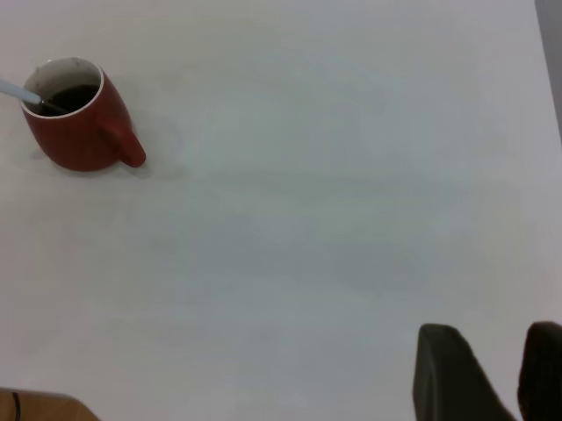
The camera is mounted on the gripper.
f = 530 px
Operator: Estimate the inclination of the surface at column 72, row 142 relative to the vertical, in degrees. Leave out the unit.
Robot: 1
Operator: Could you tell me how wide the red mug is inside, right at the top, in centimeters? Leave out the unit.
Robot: 8.0
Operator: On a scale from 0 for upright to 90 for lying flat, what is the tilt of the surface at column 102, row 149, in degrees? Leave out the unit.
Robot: 2
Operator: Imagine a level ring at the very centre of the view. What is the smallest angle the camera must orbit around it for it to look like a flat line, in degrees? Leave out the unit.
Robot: 60
